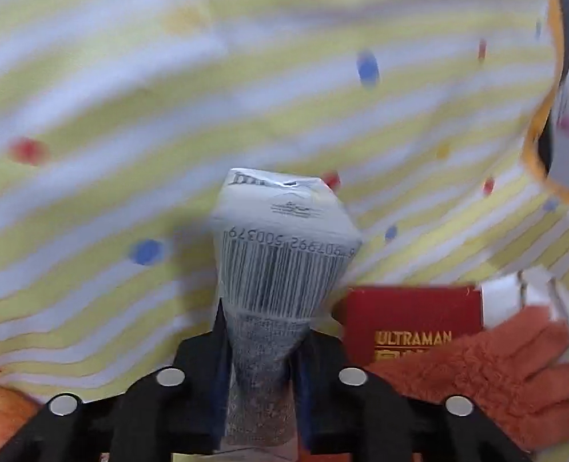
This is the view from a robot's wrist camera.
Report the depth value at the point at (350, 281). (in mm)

229 millimeters

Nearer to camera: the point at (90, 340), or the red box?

The point at (90, 340)

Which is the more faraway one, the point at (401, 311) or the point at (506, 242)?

The point at (506, 242)

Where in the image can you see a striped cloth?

(84, 107)

